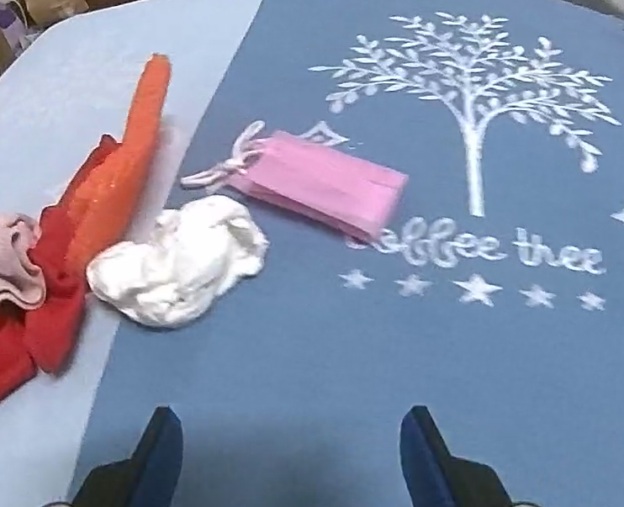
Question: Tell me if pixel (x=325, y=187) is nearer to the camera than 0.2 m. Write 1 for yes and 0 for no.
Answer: 0

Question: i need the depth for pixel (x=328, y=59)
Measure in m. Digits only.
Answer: 0.355

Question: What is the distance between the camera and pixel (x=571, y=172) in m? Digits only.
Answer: 0.266

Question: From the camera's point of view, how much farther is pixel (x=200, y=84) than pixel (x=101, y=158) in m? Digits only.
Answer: 0.070

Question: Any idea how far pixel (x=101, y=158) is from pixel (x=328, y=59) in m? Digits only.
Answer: 0.174

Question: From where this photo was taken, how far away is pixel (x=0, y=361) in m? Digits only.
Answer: 0.219

